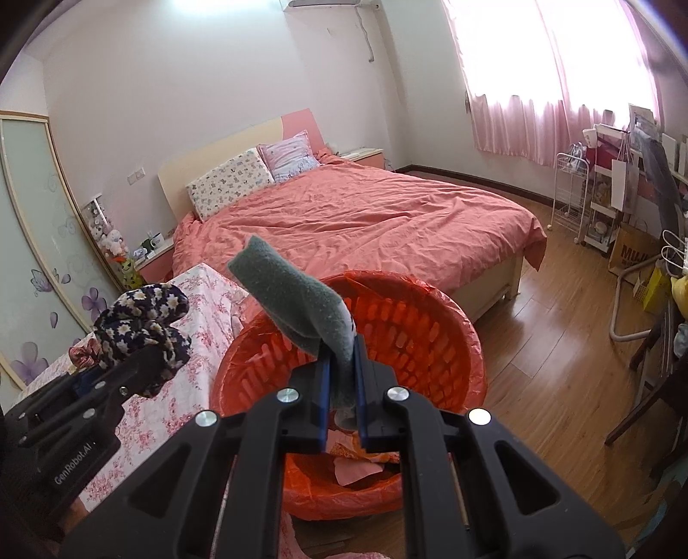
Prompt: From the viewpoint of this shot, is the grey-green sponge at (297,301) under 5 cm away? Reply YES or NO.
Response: NO.

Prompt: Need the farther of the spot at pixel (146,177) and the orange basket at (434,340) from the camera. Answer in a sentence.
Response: The more distant is the spot at pixel (146,177).

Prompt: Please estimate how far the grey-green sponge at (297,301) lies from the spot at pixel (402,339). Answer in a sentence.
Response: They're about 29 cm apart.

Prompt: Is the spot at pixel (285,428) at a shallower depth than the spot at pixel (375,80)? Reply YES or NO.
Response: YES.

